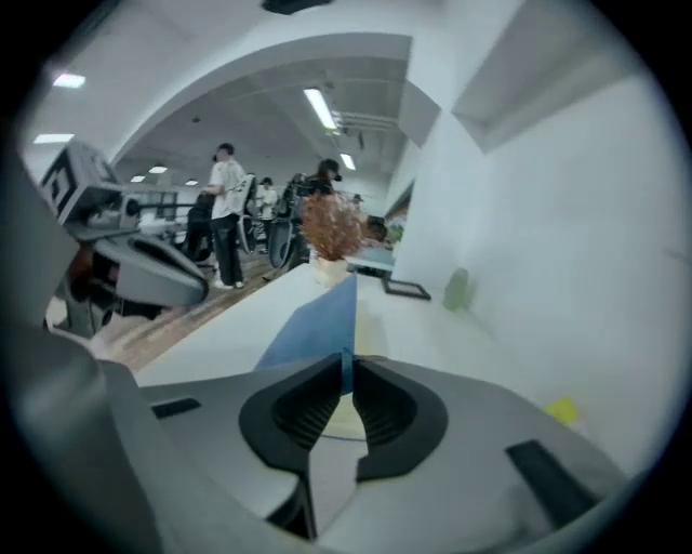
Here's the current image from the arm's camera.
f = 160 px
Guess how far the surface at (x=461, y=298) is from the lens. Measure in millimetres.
432 mm
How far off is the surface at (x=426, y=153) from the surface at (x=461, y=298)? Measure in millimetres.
675 mm
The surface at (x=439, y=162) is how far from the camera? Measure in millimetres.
470 mm
